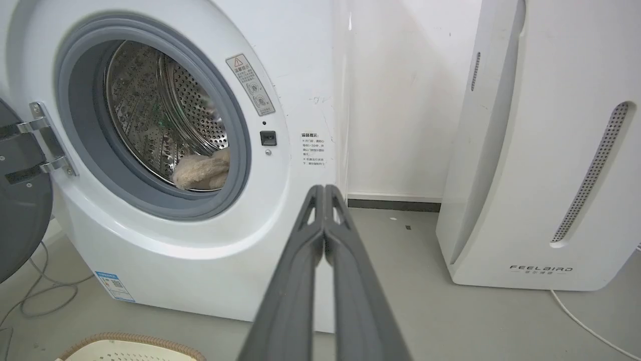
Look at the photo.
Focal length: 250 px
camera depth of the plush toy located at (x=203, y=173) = 53.3cm
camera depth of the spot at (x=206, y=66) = 32.2cm
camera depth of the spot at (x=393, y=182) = 93.3cm
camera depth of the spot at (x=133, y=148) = 53.1cm
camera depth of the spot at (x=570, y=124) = 41.2cm
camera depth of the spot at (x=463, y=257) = 61.4cm
